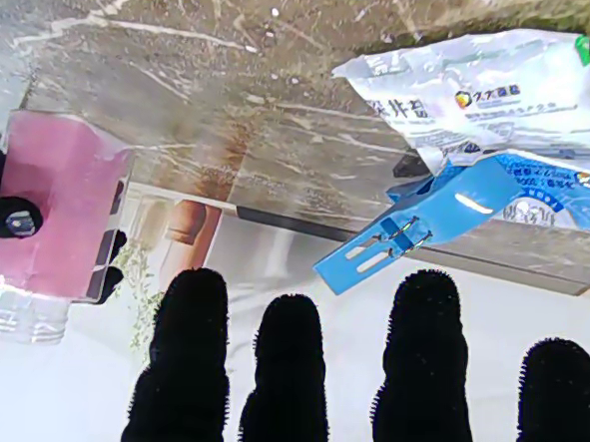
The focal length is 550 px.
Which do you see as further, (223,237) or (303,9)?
(223,237)

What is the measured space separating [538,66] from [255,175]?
35.9 centimetres

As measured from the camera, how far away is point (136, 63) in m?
0.356

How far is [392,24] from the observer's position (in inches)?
9.05

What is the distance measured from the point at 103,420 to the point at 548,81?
851mm

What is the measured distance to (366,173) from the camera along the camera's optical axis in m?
0.423

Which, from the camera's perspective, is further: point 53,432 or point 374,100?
point 53,432

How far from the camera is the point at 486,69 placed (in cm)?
21.8

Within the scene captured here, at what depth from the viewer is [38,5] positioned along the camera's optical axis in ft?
1.040

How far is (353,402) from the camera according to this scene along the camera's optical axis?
687 millimetres

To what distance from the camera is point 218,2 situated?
255 millimetres

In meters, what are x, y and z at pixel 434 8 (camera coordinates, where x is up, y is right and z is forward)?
(0.078, 0.051, 0.212)

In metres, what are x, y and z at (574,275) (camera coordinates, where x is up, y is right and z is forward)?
(-0.052, 0.255, 0.519)

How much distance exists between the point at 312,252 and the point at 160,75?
450 mm

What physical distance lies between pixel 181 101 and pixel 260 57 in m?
0.120

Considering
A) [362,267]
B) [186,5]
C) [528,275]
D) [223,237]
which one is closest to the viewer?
[186,5]

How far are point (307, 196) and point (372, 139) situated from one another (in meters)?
0.204

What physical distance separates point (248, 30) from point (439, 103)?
0.325 feet

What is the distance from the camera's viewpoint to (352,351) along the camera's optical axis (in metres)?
0.709

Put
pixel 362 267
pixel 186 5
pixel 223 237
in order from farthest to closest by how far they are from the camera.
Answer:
pixel 223 237, pixel 362 267, pixel 186 5

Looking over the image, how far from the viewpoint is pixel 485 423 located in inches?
23.94

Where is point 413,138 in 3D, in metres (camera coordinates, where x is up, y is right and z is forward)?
(0.040, 0.058, 0.279)

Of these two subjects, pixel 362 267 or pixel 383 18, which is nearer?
pixel 383 18
